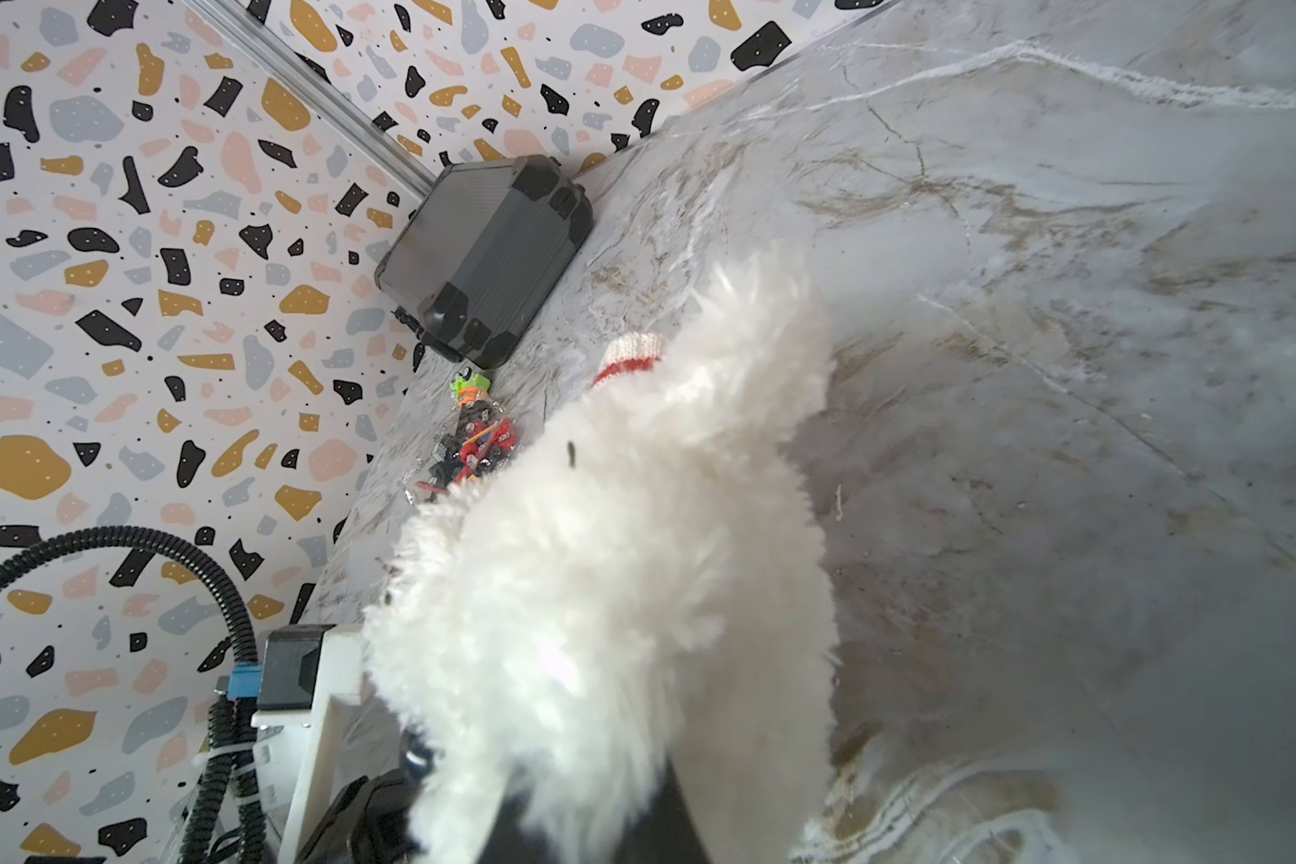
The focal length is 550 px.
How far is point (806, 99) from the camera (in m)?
0.464
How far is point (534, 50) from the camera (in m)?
0.641
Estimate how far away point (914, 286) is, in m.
0.309
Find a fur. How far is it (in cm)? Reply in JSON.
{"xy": [540, 645], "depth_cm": 7.4}
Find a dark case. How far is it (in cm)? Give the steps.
Location: (481, 255)
Opposite edges: (423, 341), (546, 157)
Span in the image = sqrt((546 - 423)^2 + (341 - 157)^2) = 221 px
True span: about 21.9 cm
Distance = focal length * true span / span in the image = 550 * 21.9 / 221 = 54.5 cm
